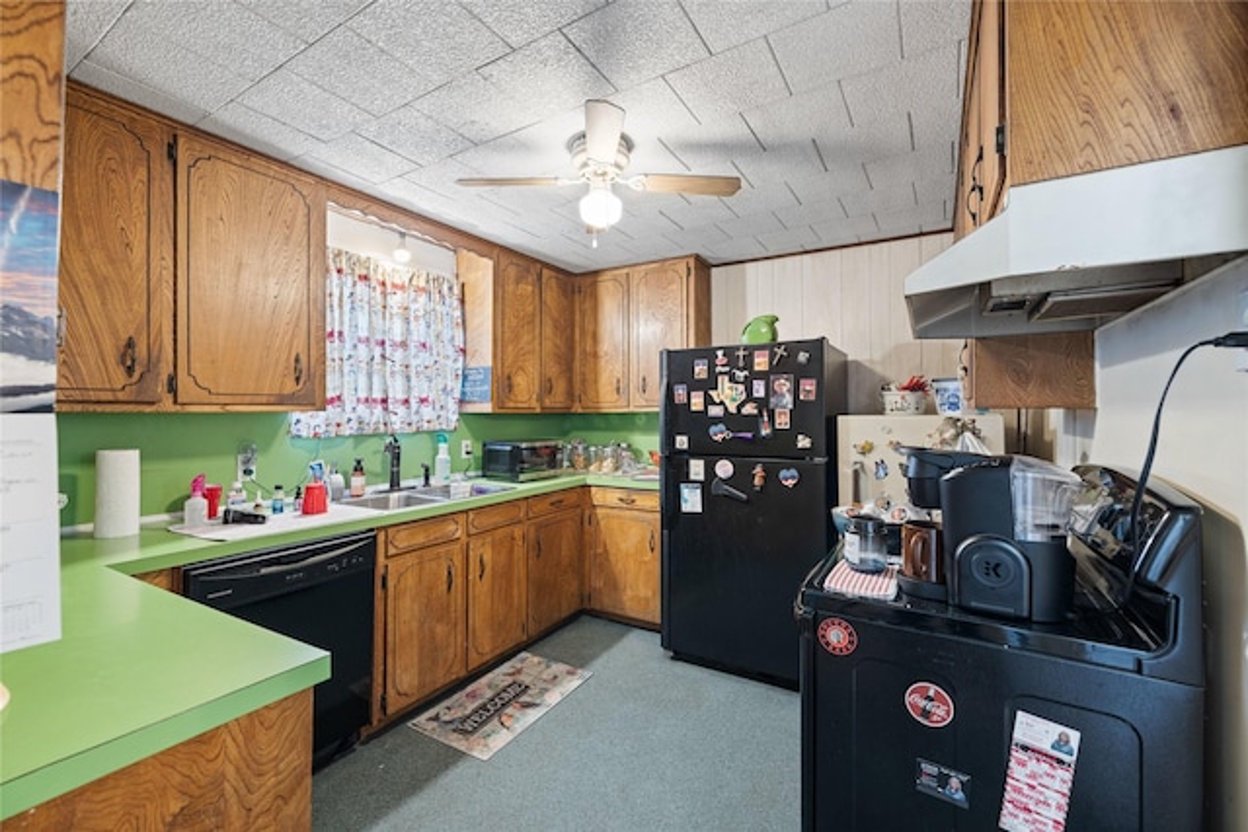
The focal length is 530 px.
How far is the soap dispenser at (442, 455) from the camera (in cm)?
313.3
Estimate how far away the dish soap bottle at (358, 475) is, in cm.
263.5
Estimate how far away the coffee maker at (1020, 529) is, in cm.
96.8
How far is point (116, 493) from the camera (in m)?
1.770
